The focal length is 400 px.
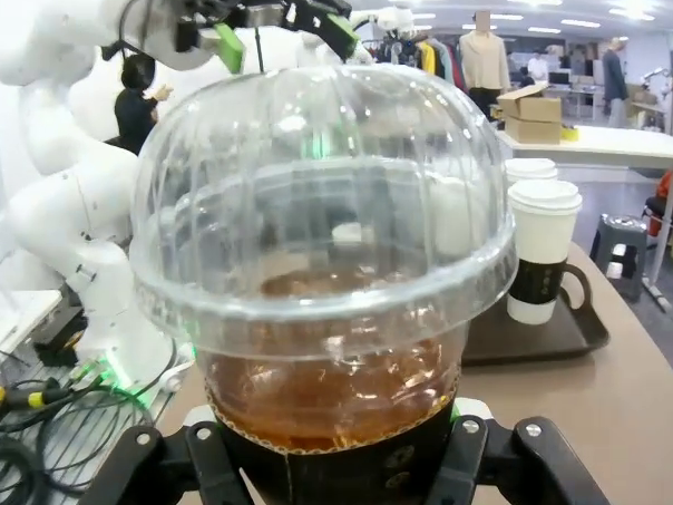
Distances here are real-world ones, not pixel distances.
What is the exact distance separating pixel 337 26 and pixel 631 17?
661.9 cm

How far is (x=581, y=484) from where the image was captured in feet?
0.224

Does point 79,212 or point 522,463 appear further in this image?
point 79,212

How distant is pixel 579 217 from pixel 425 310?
11.024ft

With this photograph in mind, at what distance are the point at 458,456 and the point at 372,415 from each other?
24 mm

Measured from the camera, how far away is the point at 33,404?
0.526 meters

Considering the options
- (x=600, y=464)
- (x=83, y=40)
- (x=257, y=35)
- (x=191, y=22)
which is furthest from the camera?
(x=257, y=35)

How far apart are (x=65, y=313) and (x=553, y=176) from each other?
1.010 meters

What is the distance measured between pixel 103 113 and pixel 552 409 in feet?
11.067

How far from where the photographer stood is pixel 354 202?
0.077m

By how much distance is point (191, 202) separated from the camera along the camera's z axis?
0.079m

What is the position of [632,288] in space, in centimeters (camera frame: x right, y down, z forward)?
(165.5, 19.3, 182.5)

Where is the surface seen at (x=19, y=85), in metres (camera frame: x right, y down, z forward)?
(-0.590, -0.313, 0.534)

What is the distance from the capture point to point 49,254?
506 mm

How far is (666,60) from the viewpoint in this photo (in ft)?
12.367

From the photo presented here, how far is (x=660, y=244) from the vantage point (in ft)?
5.820

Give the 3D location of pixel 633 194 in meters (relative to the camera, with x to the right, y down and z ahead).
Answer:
(2.889, -0.581, 3.153)

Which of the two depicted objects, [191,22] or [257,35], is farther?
[257,35]

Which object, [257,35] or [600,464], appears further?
[257,35]

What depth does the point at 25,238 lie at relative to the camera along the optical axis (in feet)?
1.553

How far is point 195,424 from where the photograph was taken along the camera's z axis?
101mm

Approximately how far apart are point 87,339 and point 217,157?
2.335 ft

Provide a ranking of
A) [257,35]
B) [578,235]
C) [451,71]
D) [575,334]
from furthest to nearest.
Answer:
[451,71], [578,235], [257,35], [575,334]
